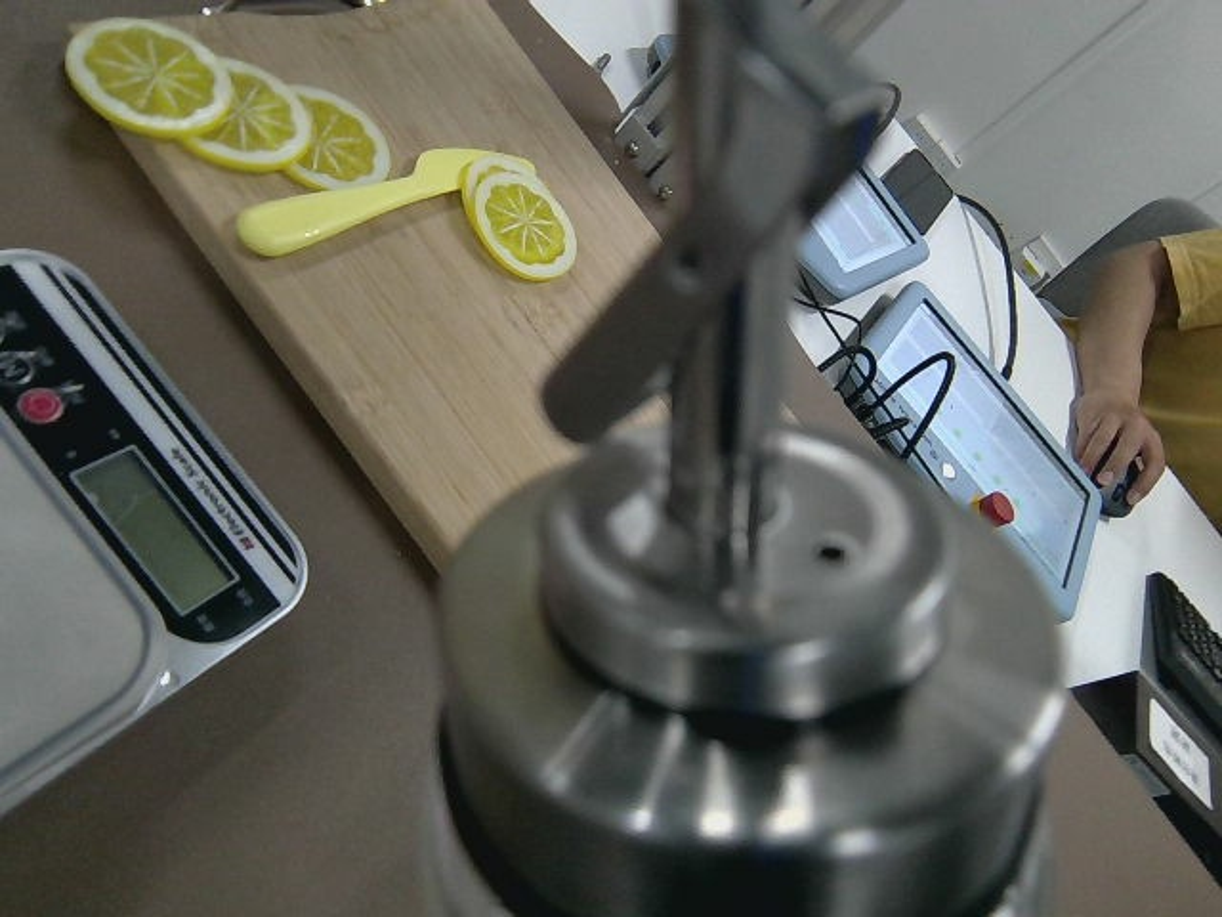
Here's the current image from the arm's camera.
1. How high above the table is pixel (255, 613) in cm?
2.1 centimeters
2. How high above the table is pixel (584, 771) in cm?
21.0 centimeters
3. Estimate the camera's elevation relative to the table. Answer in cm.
30.3 centimeters
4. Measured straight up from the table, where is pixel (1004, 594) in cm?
23.9 centimeters
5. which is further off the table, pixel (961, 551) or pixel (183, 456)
pixel (961, 551)
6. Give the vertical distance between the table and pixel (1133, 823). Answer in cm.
0.0 centimeters
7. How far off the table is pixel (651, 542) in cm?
21.7 centimeters
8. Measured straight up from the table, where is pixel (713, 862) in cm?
21.8 centimeters
